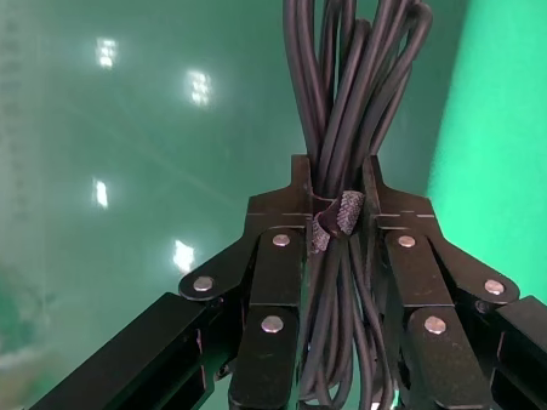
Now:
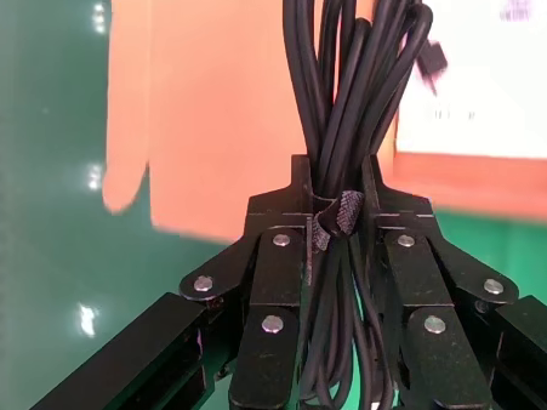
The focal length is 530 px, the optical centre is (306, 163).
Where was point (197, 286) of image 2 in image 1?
on the gripper
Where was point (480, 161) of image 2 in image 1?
out of view
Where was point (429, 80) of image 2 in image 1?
out of view
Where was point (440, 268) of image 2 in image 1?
on the gripper
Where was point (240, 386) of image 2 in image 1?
on the gripper
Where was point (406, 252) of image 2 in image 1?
on the gripper
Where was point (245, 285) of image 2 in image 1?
on the gripper
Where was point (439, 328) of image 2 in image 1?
on the gripper
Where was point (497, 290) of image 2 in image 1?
on the gripper
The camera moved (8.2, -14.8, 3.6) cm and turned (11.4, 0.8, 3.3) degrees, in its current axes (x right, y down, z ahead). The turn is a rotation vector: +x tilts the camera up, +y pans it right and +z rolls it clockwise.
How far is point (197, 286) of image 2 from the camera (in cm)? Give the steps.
In image 1: it moves with the camera, so can't triangulate
Depth by eye: about 10.7 cm
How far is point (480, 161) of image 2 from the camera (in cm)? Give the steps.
In image 1: out of view, so can't triangulate
Depth by eye: about 27.9 cm
